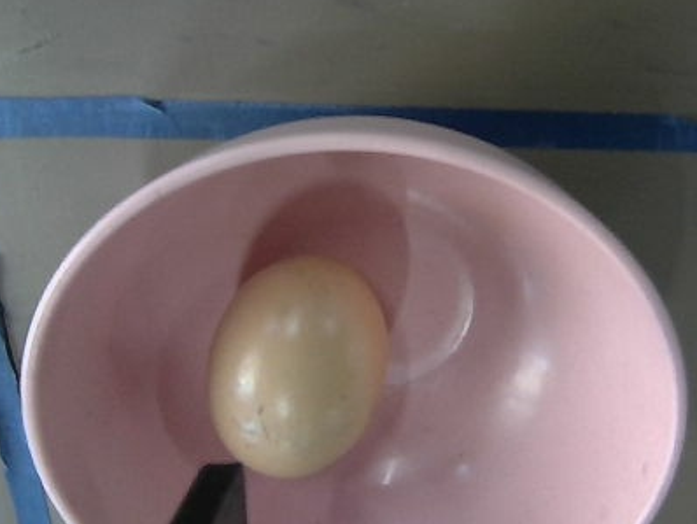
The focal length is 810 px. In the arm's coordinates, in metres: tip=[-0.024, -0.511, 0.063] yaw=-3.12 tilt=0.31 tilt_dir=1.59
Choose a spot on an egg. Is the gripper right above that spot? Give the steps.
Egg: pixel (302, 340)
Going straight down, the gripper lands at: (472, 324)
Error right in the picture ≈ -0.040 m
Error up in the picture ≈ 0.012 m
Picture right, in the arm's axes = (cos(yaw), sin(yaw)) = (cos(-3.12), sin(-3.12)) = (-1.000, -0.022)
Picture up, in the arm's axes = (-sin(yaw), cos(yaw)) = (0.022, -1.000)
Move = error right · picture right + error up · picture up = -0.040 · (-1.000, -0.022) + 0.012 · (0.022, -1.000) = (0.040, -0.011) m
Target = tip + move = (-0.024, -0.511) + (0.040, -0.011) = (0.016, -0.522) m
Length of the move = √(0.040² + (-0.011)²) = 0.041 m
Lined up (within 0.02 m)? 0.041 ≥ 0.02, so no
